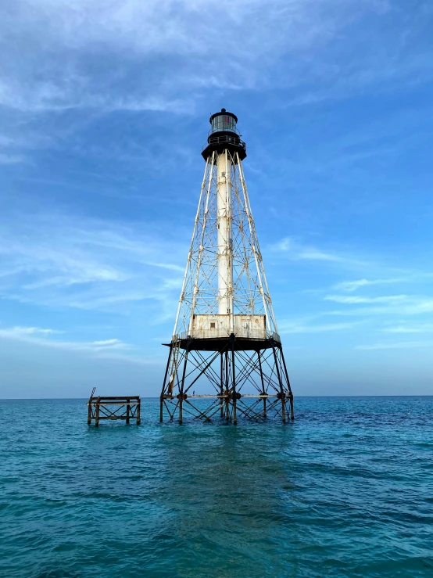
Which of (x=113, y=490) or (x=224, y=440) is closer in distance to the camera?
(x=113, y=490)

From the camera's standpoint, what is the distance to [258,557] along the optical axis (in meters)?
9.25

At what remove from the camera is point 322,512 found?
12391 mm

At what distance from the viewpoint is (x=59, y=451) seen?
25562 millimetres

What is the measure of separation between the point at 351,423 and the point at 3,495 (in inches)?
1522

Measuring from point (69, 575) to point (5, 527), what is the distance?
4233 millimetres

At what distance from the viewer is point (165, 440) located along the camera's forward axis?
93.8 feet

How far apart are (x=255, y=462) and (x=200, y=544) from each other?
10.3m

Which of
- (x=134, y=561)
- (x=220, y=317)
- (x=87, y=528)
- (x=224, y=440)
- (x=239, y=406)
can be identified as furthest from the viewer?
(x=239, y=406)

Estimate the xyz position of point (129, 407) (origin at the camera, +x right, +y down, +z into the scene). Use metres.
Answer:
(-9.16, 12.49, 42.69)

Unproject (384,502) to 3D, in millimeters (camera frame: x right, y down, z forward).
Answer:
(5573, 7093, 13500)

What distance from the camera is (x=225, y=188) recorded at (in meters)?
39.8

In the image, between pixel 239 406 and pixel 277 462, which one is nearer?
pixel 277 462

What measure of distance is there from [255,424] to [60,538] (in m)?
30.0

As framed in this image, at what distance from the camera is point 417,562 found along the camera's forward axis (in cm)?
916

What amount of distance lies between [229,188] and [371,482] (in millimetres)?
29785

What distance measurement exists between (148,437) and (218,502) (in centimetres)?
1904

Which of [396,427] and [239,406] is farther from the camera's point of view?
[239,406]

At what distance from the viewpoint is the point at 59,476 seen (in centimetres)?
1806

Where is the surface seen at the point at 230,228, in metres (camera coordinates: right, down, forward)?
(1.30, -5.72, 38.62)

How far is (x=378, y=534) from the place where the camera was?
10688 mm

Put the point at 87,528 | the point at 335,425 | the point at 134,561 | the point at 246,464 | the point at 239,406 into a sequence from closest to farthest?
the point at 134,561
the point at 87,528
the point at 246,464
the point at 335,425
the point at 239,406

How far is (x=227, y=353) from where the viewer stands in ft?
125
